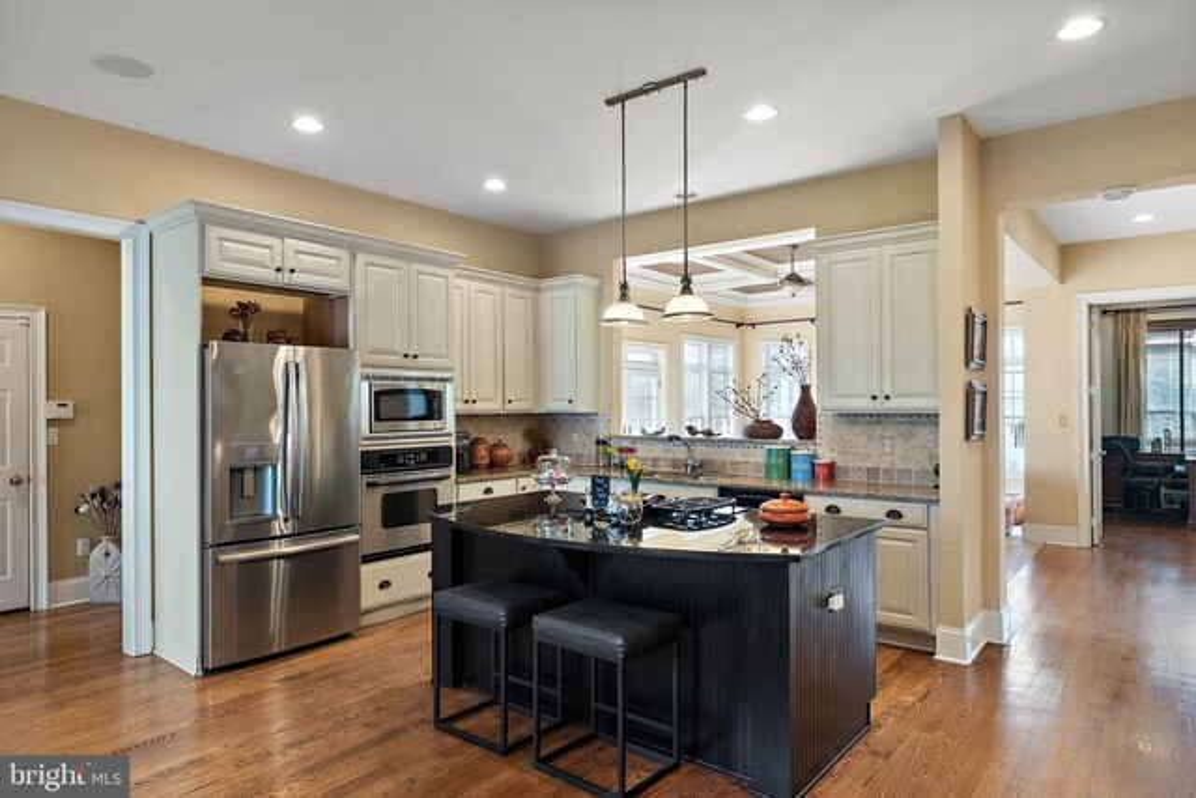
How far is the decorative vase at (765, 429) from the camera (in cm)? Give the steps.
Endpoints: (743, 430), (783, 430)
Actual size: about 29.4 cm
Size in the image = 783 - 743 = 40 px
Focal length: about 740 px
Distance = focal length * actual size / size in the image = 740 * 29.4 / 40 = 543.9 cm
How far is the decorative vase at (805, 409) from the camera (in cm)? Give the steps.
Endpoints: (804, 384), (803, 440)
Actual size: about 39.6 cm
Size in the image = sqrt((804 - 803)^2 + (440 - 384)^2) = 56 px
Distance = focal length * actual size / size in the image = 740 * 39.6 / 56 = 523.3 cm
